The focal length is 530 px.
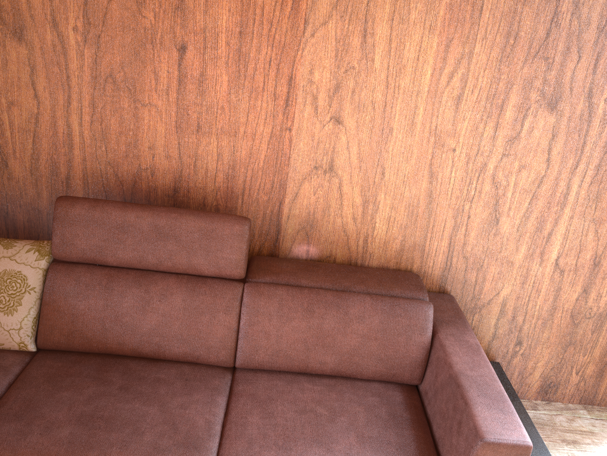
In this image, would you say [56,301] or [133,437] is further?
[56,301]

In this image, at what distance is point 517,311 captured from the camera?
2092 mm

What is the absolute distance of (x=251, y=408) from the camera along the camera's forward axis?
5.07 ft

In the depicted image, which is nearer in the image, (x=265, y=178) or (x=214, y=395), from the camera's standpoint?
(x=214, y=395)

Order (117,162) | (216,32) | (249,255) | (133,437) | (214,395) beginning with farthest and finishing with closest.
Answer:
(249,255) > (117,162) > (216,32) > (214,395) > (133,437)

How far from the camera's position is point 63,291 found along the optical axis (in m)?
1.67

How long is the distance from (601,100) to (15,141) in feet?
6.57

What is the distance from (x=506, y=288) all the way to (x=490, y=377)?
578 millimetres

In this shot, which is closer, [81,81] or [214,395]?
[214,395]

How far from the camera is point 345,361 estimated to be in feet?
5.62

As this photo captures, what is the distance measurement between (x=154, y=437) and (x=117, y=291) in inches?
19.7

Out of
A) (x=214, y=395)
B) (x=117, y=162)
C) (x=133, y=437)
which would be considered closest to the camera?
(x=133, y=437)

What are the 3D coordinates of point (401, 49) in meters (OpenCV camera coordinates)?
(0.29, -0.59, 1.71)

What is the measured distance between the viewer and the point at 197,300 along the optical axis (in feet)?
5.57

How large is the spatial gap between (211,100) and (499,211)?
1.10 meters

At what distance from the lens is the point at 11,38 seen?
1.68 metres

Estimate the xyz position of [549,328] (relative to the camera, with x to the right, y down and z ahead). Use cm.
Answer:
(96, 39, 212)

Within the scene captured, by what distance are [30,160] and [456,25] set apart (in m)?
1.51

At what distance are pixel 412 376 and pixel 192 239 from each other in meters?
0.85

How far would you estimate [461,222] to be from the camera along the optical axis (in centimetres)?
194

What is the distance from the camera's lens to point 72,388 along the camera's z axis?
4.98 feet

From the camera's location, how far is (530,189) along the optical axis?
1899 mm

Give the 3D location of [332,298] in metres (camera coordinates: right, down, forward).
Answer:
(0.07, 0.22, 1.74)
